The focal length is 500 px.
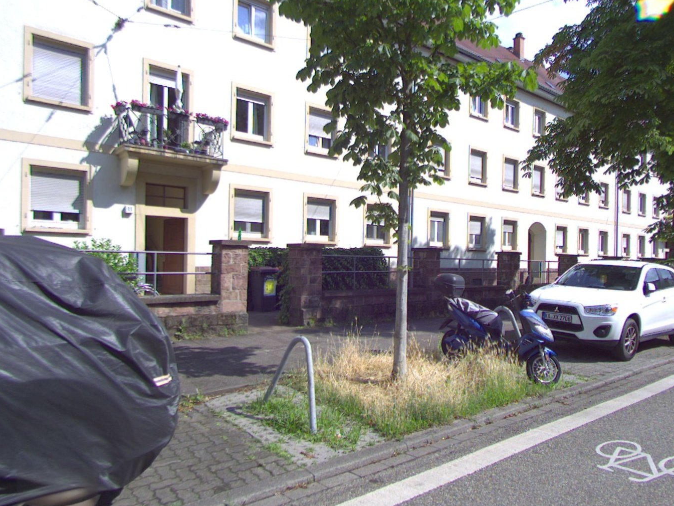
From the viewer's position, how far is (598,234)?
3053 cm

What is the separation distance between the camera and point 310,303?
9814 millimetres

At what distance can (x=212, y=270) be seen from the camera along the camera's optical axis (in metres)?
8.82

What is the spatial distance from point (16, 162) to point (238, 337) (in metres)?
7.76

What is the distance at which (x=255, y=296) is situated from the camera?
40.1 ft

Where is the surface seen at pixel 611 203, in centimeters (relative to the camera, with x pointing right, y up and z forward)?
(1777, 310, 3171)

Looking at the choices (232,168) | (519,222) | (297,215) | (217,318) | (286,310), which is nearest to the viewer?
(217,318)

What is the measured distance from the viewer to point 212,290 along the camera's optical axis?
8.89 m

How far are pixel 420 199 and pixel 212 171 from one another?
370 inches

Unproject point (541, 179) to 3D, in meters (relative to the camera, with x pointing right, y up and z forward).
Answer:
(11.12, 3.83, 26.70)

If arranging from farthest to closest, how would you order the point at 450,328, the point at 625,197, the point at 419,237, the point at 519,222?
the point at 625,197 → the point at 519,222 → the point at 419,237 → the point at 450,328

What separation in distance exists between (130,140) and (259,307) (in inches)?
208

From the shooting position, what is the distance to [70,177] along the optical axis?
12.8m

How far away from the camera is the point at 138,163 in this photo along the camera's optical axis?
44.8ft

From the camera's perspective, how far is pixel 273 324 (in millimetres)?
9560

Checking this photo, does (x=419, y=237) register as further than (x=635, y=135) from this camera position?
Yes

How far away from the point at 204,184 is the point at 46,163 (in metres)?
3.91

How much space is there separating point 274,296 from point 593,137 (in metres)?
9.49

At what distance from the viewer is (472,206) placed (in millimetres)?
22737

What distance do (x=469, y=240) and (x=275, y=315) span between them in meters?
13.8

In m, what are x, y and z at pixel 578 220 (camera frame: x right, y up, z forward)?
(14.31, 1.84, 29.03)

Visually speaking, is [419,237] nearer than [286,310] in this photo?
No
